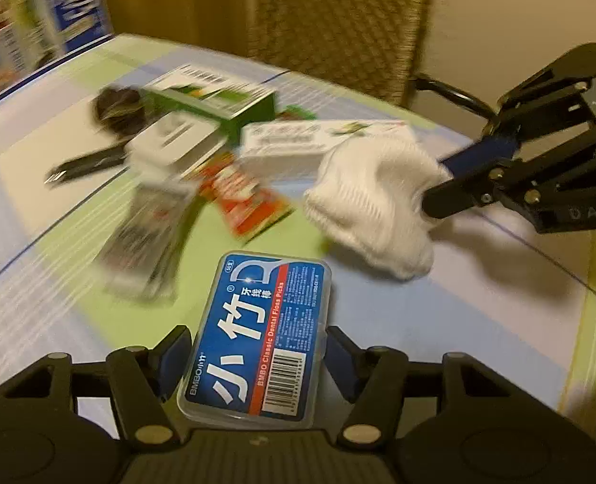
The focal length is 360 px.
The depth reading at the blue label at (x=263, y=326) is 5.6 inches.
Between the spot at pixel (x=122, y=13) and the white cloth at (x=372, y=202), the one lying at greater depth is the spot at pixel (x=122, y=13).
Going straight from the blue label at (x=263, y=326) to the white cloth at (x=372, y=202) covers 2.9 inches.
